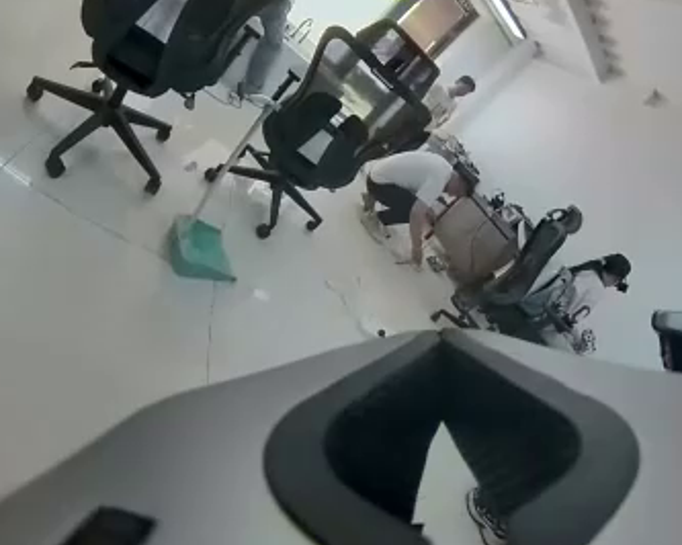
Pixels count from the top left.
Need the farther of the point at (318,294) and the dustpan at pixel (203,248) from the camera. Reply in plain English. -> Of the point at (318,294) and the dustpan at pixel (203,248), the one with the larger depth is the point at (318,294).
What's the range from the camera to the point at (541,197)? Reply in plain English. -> The depth of the point at (541,197) is 375cm.
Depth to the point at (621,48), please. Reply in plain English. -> In this image, the depth of the point at (621,48) is roughly 225cm.
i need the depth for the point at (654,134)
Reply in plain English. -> Measured from the camera, the point at (654,134) is 245cm away.
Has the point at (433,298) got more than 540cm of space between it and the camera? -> no
